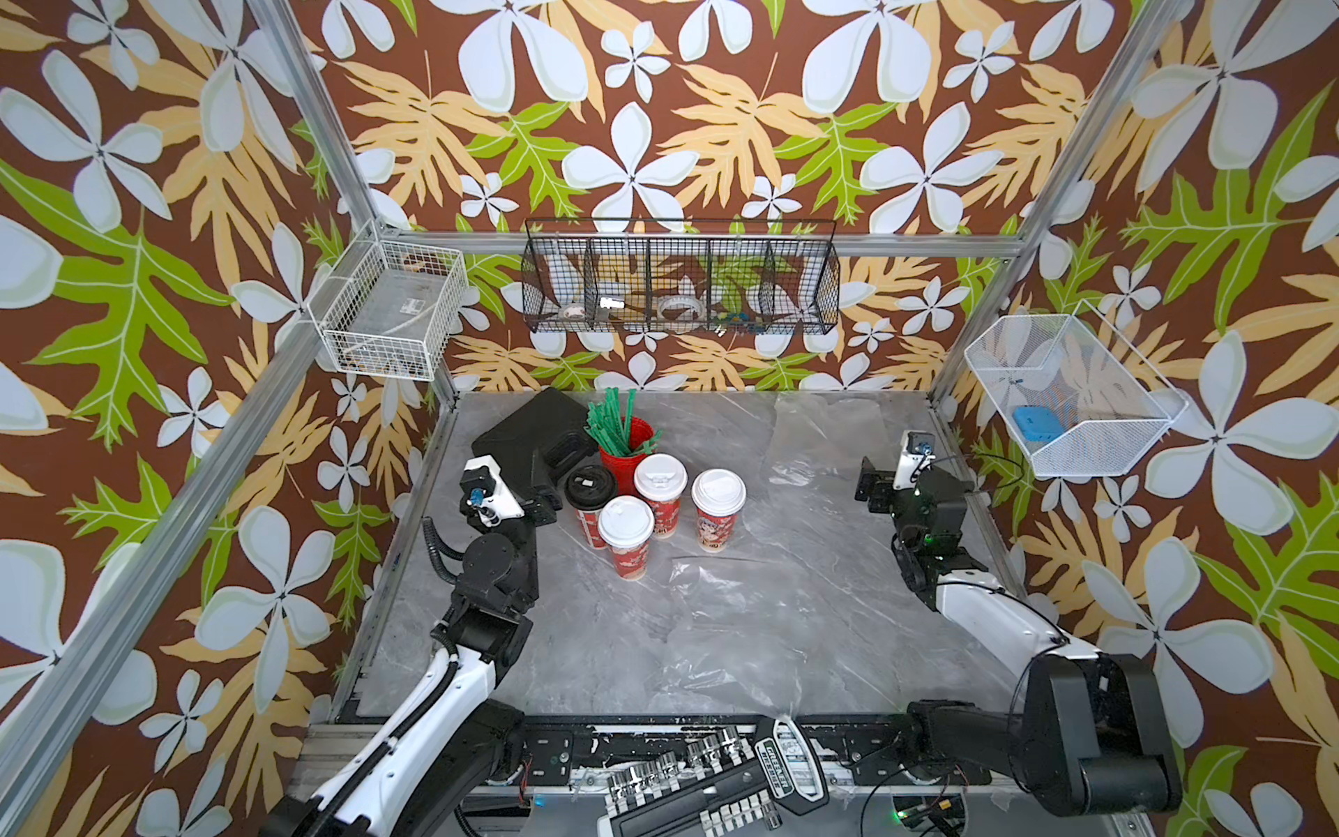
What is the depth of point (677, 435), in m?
1.158
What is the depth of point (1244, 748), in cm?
58.9
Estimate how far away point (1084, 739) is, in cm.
41.9
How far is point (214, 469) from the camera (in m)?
0.586
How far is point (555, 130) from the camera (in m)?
0.808
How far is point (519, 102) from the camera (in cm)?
78.3
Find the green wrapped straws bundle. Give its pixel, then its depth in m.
(612, 430), 0.970 m
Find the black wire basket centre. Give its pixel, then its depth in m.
(720, 274), 0.977 m
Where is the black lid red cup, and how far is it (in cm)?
(588, 487), 84.9 cm
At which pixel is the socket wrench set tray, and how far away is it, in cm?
(722, 785), 72.7 cm
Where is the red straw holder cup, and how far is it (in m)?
(639, 430), 0.988 m
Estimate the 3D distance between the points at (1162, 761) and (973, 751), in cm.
18.7
